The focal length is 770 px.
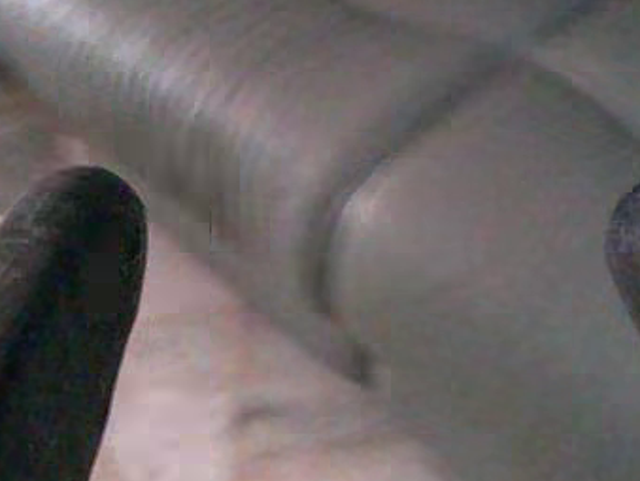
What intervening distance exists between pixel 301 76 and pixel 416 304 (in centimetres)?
20.3

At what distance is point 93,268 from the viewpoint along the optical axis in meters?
0.080

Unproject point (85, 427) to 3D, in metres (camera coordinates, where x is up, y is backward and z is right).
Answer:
(-0.017, -0.076, -0.022)

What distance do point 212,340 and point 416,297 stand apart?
20.33 inches

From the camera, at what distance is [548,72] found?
2.121ft

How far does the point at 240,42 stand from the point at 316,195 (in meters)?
0.163

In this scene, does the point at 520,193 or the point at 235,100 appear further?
the point at 235,100

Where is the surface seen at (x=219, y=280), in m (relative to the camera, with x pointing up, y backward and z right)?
(-0.052, -1.063, -0.133)

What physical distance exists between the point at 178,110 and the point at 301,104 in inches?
4.85

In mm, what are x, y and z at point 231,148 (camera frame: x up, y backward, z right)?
(75, -622, -70)

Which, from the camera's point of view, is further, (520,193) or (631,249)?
(520,193)

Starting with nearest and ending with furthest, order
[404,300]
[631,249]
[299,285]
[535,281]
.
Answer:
1. [631,249]
2. [535,281]
3. [404,300]
4. [299,285]

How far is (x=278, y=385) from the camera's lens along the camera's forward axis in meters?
0.956

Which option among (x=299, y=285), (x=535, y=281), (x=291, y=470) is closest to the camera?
(x=535, y=281)

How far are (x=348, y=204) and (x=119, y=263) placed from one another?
1.548 ft

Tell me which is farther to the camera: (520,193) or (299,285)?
(299,285)

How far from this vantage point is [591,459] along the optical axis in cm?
47.8

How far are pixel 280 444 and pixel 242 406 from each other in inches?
2.62

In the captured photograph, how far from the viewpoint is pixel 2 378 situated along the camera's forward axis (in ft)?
0.207

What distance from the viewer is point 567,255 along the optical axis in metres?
0.476

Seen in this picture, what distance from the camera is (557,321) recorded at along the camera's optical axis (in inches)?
18.36

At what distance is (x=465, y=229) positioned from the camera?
1.658 feet

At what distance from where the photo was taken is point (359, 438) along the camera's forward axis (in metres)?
0.908
